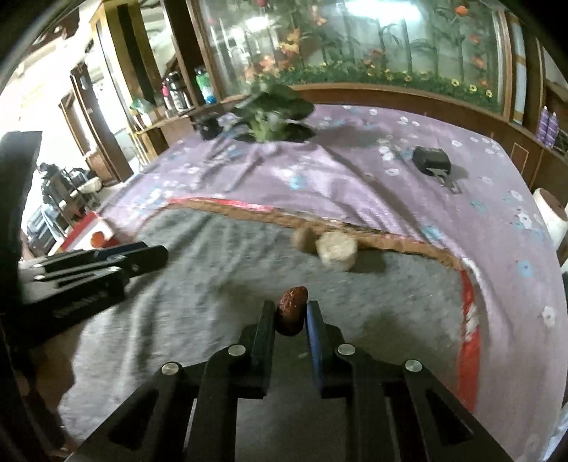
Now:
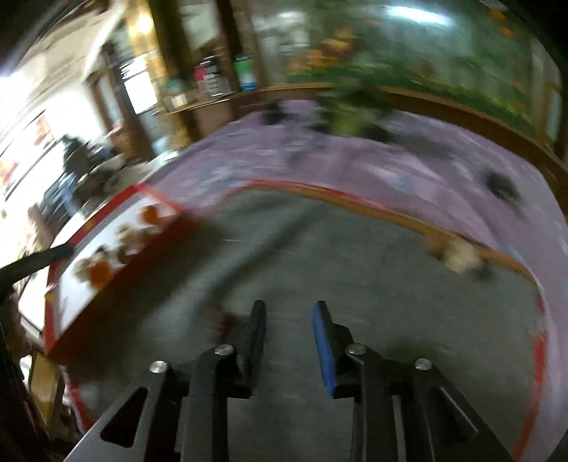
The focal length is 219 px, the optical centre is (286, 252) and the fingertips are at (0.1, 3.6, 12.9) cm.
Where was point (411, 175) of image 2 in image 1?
[310, 170]
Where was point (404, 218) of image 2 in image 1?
[279, 216]
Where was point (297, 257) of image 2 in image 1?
[179, 265]
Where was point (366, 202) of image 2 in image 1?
[249, 206]
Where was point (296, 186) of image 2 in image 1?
[196, 201]
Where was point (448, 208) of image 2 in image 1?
[341, 197]
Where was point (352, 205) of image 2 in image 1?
[235, 212]
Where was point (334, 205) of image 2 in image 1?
[219, 215]
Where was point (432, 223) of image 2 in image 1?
[311, 216]
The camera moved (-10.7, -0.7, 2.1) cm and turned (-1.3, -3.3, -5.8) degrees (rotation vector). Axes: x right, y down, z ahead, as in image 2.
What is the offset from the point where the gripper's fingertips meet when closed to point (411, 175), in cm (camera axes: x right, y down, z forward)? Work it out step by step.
In image 1: (310, 170)
Lens distortion: too large to triangulate
Estimated depth ≈ 23.1 cm
Right of the camera ≈ 15.8 cm
Down from the camera ≈ -9.7 cm
Offset = (right, down, depth) - fingertips = (15.8, -9.7, 23.1) - (0.1, 3.6, 12.9) = (15.7, -13.3, 10.2) cm
Between the fingers? no
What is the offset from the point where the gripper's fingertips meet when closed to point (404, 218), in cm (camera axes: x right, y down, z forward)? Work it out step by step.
In image 1: (279, 216)
Lens distortion: too large to triangulate
Estimated depth ≈ 19.4 cm
Right of the camera ≈ 11.7 cm
Down from the camera ≈ -3.4 cm
Offset = (right, down, depth) - fingertips = (11.7, -3.4, 19.4) - (0.1, 3.6, 12.9) = (11.6, -7.0, 6.5) cm
Between the fingers? no
